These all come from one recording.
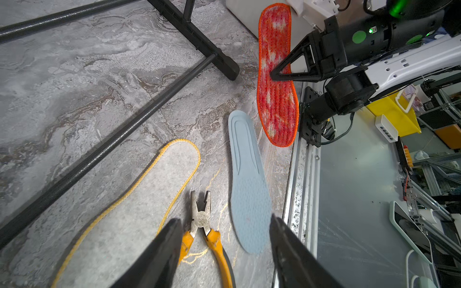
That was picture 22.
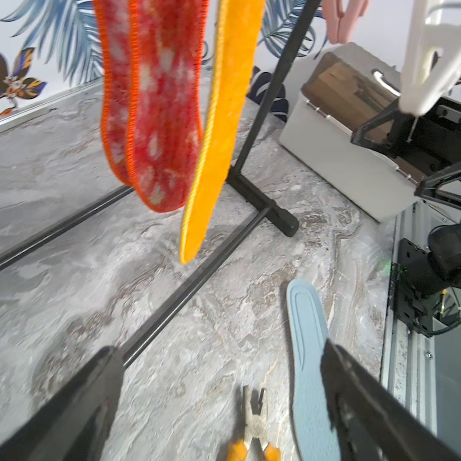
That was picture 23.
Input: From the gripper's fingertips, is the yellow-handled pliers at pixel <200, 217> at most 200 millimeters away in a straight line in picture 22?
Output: yes
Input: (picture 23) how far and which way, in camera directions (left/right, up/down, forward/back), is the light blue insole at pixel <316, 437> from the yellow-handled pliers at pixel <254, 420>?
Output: right: 79 millimeters; down: 34 millimeters; forward: 20 millimeters
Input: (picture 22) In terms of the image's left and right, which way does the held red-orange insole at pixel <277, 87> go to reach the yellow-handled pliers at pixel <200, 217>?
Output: left
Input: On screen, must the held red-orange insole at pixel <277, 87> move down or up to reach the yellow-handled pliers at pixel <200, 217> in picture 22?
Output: down
